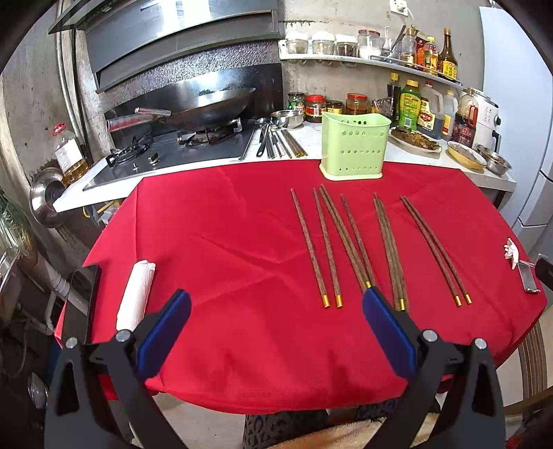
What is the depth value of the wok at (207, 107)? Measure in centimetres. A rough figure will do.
49

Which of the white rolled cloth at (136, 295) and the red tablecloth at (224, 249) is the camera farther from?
red tablecloth

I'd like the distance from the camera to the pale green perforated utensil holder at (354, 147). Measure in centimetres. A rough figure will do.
38

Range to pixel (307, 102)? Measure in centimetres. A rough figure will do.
73

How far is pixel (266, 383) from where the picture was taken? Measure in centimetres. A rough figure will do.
18

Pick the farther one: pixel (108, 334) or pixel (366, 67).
pixel (366, 67)

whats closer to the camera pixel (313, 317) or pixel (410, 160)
pixel (313, 317)

